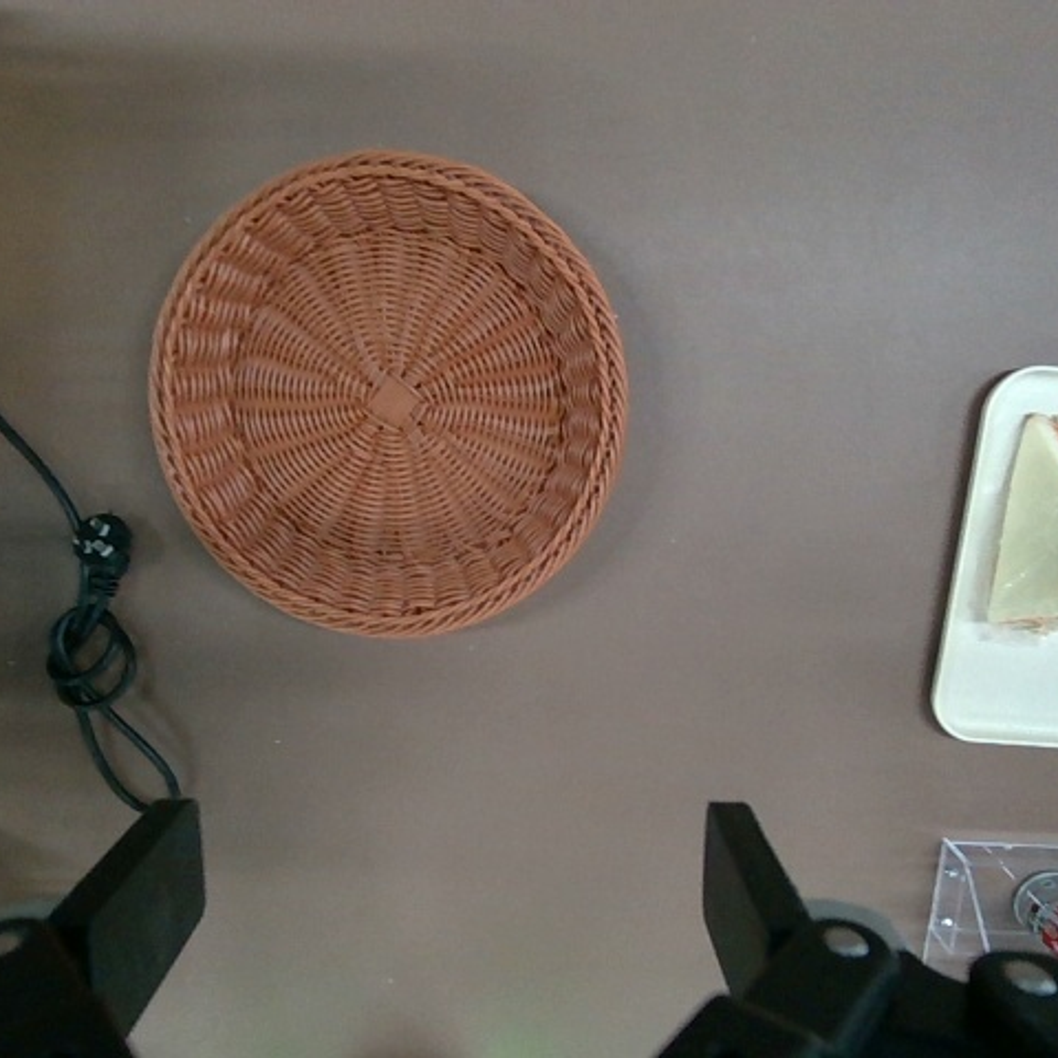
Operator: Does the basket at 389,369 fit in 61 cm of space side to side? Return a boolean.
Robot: True
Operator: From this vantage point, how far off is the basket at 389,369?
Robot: Around 56.1 cm
